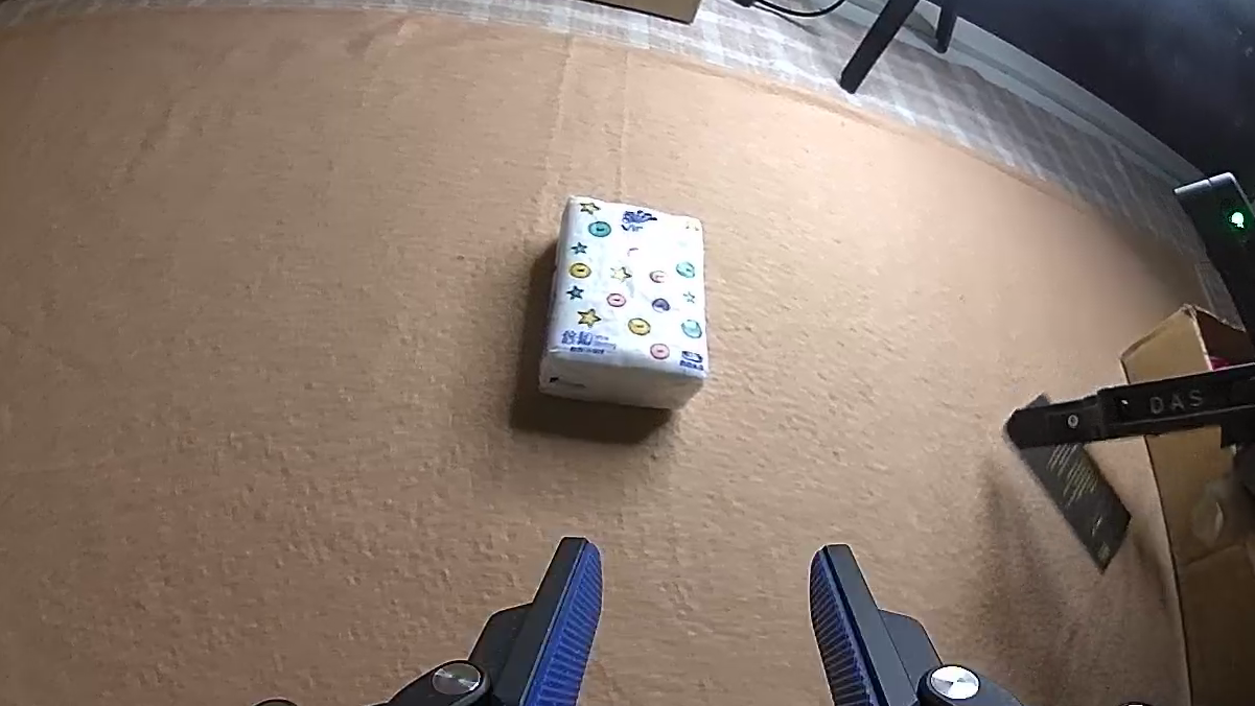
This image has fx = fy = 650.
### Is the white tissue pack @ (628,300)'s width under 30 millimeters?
no

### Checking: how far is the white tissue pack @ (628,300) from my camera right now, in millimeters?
216 millimeters

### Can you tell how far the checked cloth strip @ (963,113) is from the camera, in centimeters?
45.5 centimeters

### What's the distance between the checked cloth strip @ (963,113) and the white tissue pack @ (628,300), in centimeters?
38.4 centimeters

